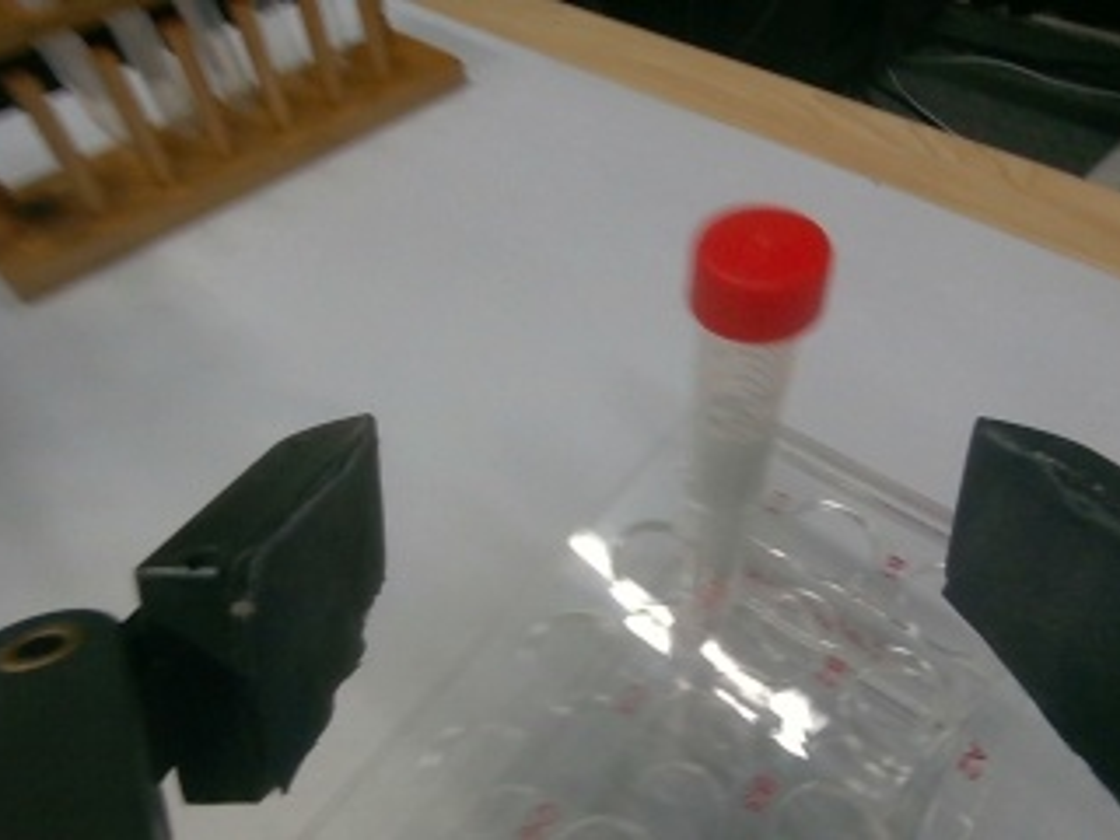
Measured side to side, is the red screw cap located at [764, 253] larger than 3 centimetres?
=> No
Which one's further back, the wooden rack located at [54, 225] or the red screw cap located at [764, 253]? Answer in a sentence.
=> Between the wooden rack located at [54, 225] and the red screw cap located at [764, 253], the object deeper in the scene is the wooden rack.
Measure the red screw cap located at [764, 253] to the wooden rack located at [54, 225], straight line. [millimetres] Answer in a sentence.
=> Measured point to point, the red screw cap located at [764, 253] and the wooden rack located at [54, 225] are 332 millimetres apart.
